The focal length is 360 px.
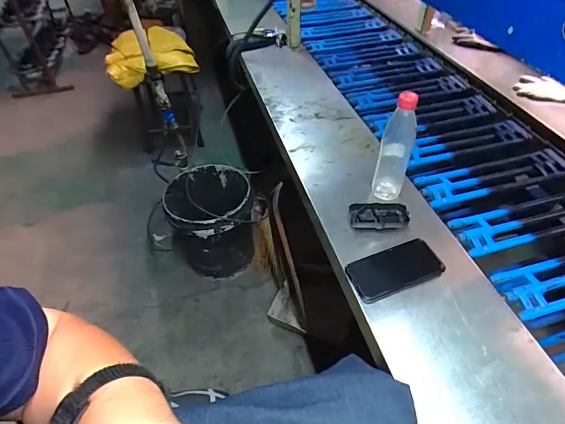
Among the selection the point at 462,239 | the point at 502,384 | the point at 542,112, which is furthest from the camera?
the point at 542,112

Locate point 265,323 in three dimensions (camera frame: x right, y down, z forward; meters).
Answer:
(-0.063, 0.410, 1.336)

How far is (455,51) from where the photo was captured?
138.4 centimetres

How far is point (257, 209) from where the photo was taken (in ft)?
5.518

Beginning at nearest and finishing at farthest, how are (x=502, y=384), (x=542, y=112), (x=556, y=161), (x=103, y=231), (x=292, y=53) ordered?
(x=502, y=384)
(x=556, y=161)
(x=542, y=112)
(x=292, y=53)
(x=103, y=231)

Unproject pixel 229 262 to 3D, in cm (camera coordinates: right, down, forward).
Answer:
(-21.0, 19.9, 144.7)

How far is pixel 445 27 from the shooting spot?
1533 millimetres

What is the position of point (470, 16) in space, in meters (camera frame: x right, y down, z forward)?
(0.277, -0.287, 0.523)

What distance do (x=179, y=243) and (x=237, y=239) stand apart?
12.78 inches

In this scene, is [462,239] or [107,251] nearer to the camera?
[462,239]

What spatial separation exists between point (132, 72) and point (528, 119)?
1603 mm

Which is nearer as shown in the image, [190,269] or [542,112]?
[542,112]

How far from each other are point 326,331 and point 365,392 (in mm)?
834

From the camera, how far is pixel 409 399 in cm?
44.9

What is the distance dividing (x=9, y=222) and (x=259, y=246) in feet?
4.063

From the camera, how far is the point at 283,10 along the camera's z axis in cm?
161.4

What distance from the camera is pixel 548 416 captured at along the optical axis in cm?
46.7

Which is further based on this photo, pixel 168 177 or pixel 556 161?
pixel 168 177

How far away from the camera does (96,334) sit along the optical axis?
0.337 m

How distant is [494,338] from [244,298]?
3.336 ft

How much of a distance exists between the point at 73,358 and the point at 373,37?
5.047 feet

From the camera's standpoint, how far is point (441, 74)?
126.0 cm

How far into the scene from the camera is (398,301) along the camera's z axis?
58.9 centimetres
